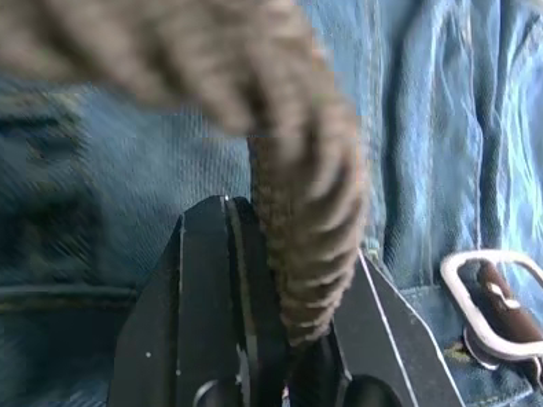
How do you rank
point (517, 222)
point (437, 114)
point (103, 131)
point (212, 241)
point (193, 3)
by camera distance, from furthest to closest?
point (517, 222) → point (437, 114) → point (103, 131) → point (212, 241) → point (193, 3)

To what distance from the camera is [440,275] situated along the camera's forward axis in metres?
0.198

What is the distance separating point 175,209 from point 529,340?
0.482 feet

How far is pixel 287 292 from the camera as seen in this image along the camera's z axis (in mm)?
63

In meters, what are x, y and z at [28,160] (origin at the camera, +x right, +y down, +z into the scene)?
(-0.041, -0.007, 0.087)

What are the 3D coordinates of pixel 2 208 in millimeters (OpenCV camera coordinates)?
(-44, 1, 85)

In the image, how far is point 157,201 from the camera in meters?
0.104

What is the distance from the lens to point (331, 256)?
0.059m

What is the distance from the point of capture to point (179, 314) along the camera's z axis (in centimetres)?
6.2

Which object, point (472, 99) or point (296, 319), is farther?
point (472, 99)

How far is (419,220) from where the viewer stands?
0.195 m

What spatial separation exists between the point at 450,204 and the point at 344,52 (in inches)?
2.96

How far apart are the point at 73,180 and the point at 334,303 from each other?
5.2 cm

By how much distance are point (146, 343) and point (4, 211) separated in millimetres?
41

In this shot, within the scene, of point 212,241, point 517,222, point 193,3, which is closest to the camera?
point 193,3

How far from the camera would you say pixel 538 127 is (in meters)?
0.353

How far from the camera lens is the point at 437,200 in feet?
0.683

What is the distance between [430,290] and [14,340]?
145 mm

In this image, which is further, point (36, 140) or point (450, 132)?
point (450, 132)

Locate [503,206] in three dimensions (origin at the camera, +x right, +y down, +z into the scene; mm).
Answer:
(110, 2, 269)

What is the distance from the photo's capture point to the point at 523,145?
328mm

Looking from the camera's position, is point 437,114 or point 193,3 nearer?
point 193,3
